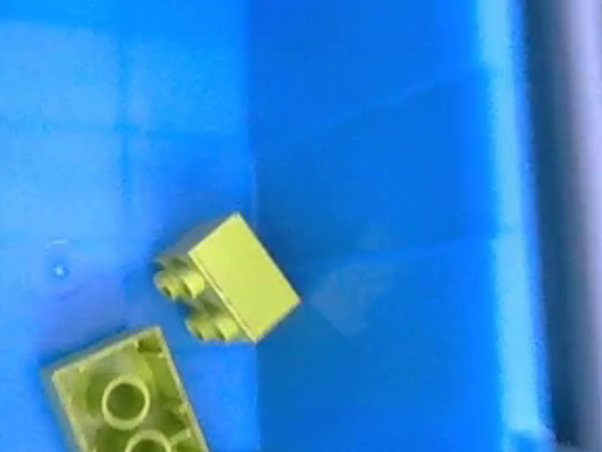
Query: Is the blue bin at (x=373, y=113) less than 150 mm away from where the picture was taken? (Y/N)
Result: N
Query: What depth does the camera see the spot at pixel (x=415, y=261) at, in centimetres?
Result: approx. 19.6 cm
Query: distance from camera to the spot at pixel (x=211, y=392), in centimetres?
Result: approx. 25.3 cm
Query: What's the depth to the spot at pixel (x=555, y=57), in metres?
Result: approx. 0.191 m
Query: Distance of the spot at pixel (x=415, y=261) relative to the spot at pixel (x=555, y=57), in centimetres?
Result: approx. 5.7 cm
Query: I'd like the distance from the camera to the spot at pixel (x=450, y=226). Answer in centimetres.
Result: approx. 18.5 cm
